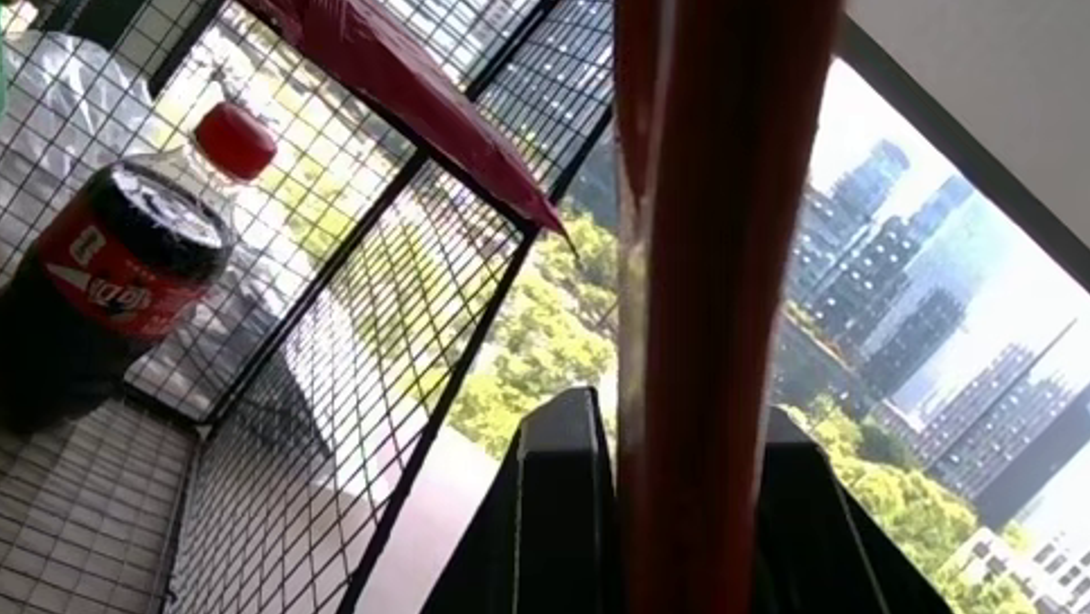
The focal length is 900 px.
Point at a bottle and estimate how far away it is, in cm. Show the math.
Pixel: (138, 244)
Endpoints: (59, 213), (180, 318)
Size in pixels = √((180 - 59)² + (318 - 213)²) = 160 px
Actual size ≈ 5.7 cm
Distance from the camera = focal length · actual size / size in pixels = 900 · 5.7 / 160 = 32.1 cm
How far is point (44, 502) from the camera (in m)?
0.340
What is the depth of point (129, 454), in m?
0.399
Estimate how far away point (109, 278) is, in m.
0.327
